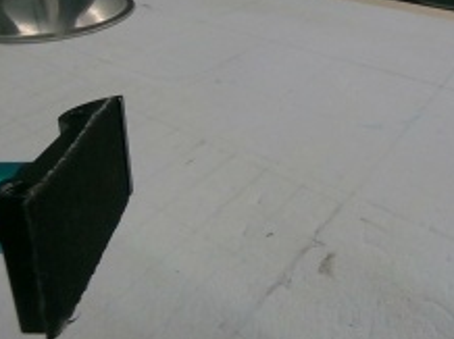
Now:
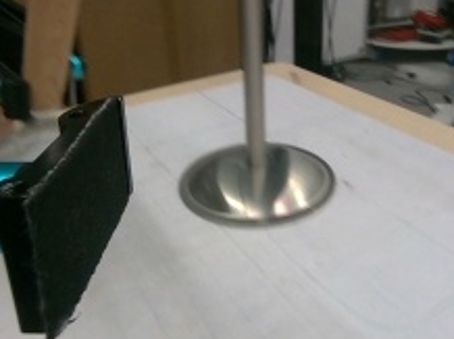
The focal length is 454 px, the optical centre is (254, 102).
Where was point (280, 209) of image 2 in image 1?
[77, 24]
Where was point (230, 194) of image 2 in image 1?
[22, 21]
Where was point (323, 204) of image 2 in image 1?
[122, 18]
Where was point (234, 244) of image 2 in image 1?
[23, 54]
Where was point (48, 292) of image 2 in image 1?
on the gripper
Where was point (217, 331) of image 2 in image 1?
[2, 107]
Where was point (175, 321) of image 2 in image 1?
out of view
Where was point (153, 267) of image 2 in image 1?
out of view
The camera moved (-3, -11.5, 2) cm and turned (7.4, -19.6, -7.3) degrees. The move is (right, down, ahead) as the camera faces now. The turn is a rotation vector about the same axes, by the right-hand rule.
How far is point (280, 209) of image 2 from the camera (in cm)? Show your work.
In image 1: (77, 24)
Lens distortion: small
With the camera's turn undone = (77, 24) rotated by (-7.4, 19.6, 7.3) degrees = (248, 76)
Shift in y = 76 - 209 = -133 px
Pixels from centre = 76 - 102 = -26 px
Depth = (focal length * move down - pixels from centre * move ahead) / shift = (454 * (-11.5) - (-26) * 2) / (-133) = (-5221 - (-52)) / (-133) = -5169 / (-133) = 38.9 cm
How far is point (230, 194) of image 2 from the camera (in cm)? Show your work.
In image 1: (22, 21)
Lens distortion: small
With the camera's turn undone = (22, 21) rotated by (-7.4, 19.6, 7.3) degrees = (203, 70)
Shift in y = 70 - 194 = -124 px
Pixels from centre = 70 - 102 = -32 px
Depth = (focal length * move down - pixels from centre * move ahead) / shift = (454 * (-11.5) - (-32) * 2) / (-124) = (-5221 - (-64)) / (-124) = -5157 / (-124) = 41.6 cm
